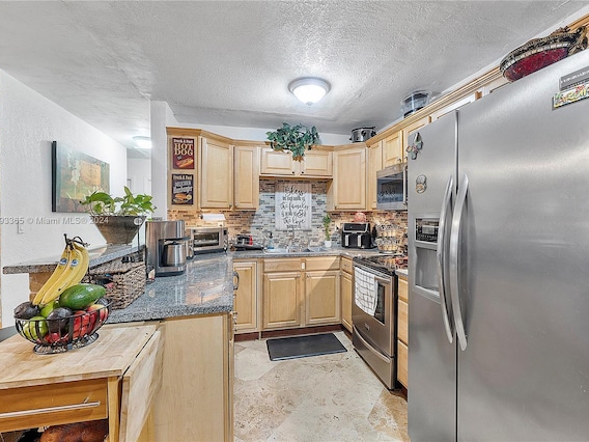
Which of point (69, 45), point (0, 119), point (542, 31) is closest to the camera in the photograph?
point (542, 31)

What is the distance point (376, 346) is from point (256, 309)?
140cm

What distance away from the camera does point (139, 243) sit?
2157mm

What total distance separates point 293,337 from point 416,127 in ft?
8.45

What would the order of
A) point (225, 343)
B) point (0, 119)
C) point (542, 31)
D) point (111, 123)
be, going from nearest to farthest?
point (225, 343)
point (542, 31)
point (0, 119)
point (111, 123)

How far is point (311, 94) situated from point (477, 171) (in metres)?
1.77

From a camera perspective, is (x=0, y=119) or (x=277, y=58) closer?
(x=277, y=58)

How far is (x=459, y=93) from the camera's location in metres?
2.00

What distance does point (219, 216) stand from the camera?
3.49 metres

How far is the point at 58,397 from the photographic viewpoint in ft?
3.09

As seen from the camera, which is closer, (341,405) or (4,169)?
(341,405)

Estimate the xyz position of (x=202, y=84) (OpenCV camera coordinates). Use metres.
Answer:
(-0.83, -1.24, 2.66)

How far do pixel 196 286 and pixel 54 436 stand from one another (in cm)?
84

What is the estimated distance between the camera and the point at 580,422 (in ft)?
2.68

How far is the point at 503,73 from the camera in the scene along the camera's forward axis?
1.21 m

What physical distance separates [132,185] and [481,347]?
6696 millimetres

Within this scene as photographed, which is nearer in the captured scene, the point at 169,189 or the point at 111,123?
the point at 169,189

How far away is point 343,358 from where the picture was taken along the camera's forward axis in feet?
9.11

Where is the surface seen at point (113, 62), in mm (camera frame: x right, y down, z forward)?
(-1460, -1281, 2397)

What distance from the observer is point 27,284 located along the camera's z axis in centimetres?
287

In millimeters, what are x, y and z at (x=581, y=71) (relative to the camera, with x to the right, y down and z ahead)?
(858, -448, 816)

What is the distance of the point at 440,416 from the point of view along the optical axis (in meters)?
1.42

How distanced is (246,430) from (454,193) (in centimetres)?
191
